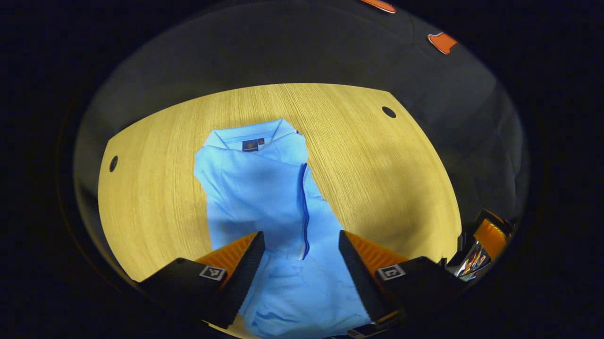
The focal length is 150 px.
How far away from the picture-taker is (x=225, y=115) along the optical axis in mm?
283

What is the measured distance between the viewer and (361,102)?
36.8cm

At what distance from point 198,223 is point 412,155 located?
49.2cm

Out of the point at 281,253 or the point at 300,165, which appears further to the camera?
the point at 300,165

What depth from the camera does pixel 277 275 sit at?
16.6cm

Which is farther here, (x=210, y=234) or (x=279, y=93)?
(x=279, y=93)

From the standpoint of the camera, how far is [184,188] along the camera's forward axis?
0.673ft

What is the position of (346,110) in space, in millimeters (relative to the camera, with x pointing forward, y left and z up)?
(339, -111, 180)

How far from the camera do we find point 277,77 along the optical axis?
0.312m

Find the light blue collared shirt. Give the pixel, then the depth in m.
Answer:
[264,188], 0.216 m

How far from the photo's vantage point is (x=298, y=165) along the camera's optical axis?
9.40 inches

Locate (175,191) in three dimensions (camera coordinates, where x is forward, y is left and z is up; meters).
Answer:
(0.197, 0.227, -0.038)

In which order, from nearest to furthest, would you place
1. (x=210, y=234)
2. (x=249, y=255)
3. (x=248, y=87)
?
(x=249, y=255) < (x=210, y=234) < (x=248, y=87)

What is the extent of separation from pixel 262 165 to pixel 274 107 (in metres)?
0.175

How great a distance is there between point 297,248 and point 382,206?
17.4 centimetres

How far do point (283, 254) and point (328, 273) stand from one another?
0.249 ft

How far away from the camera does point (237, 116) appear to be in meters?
0.286

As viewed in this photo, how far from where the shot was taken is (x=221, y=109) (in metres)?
0.288
